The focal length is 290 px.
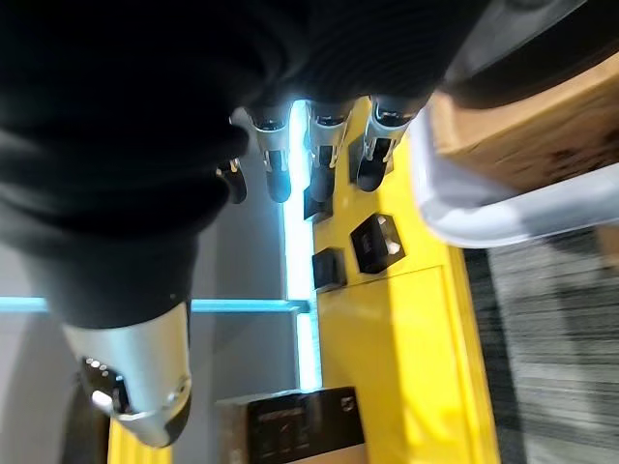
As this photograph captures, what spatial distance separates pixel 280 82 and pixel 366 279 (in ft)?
2.209

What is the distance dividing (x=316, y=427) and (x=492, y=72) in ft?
2.224

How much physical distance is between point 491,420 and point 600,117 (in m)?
0.527

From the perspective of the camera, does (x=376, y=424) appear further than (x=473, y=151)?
Yes

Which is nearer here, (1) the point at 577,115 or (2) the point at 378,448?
(1) the point at 577,115

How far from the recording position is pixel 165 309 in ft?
0.261

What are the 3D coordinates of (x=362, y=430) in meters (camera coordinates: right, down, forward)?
(0.141, 0.423, 0.663)

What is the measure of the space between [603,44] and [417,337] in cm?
51.5

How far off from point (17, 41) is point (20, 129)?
1.3 centimetres

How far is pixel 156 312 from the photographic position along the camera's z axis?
78 mm

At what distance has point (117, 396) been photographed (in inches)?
3.78

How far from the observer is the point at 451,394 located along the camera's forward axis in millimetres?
504

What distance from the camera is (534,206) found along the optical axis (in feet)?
0.591

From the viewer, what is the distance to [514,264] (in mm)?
607

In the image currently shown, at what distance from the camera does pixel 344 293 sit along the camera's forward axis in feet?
2.522

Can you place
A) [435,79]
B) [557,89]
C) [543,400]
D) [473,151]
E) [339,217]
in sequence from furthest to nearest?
[339,217]
[543,400]
[473,151]
[557,89]
[435,79]

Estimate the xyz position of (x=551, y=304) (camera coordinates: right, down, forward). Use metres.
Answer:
(0.472, 0.114, 0.544)

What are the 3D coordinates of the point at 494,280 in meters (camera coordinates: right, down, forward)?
(0.425, 0.080, 0.637)

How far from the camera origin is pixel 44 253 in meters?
0.059

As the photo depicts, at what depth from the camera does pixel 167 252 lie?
0.068m

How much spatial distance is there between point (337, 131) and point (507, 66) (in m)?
0.140

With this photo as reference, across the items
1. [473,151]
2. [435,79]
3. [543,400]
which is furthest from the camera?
[543,400]

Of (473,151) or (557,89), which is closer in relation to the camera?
(557,89)
